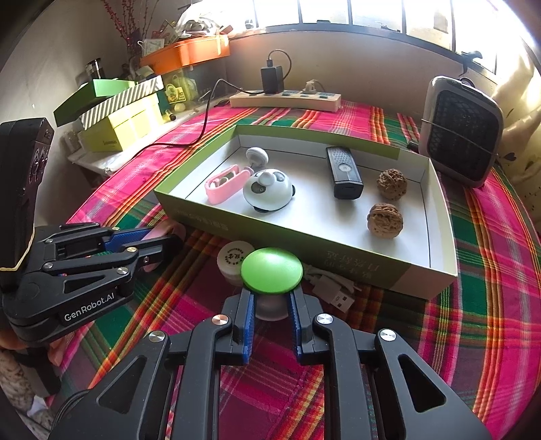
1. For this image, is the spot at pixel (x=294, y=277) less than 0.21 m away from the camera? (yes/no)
yes
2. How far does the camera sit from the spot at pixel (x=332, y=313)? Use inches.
It's 4.7 in away.
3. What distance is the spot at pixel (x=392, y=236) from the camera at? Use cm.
It's about 13.9 cm away.
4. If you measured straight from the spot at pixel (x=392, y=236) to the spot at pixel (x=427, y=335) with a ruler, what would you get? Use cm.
Approximately 8.0 cm.
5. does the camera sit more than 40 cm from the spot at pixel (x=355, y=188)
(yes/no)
no
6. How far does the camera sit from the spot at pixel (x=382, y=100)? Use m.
0.399 m.
